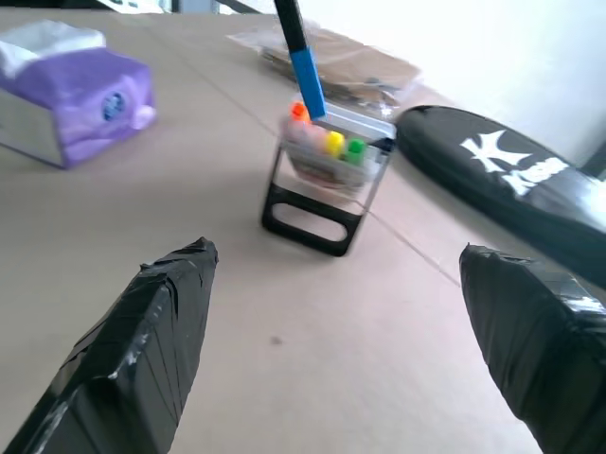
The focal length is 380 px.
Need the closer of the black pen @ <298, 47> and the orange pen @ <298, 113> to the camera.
The black pen
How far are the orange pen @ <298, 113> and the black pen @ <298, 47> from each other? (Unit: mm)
52 mm
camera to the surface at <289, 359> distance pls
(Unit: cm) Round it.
22 cm
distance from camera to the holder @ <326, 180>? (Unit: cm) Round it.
26 cm
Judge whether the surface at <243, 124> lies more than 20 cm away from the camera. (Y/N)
Y
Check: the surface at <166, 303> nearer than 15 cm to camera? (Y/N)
Y
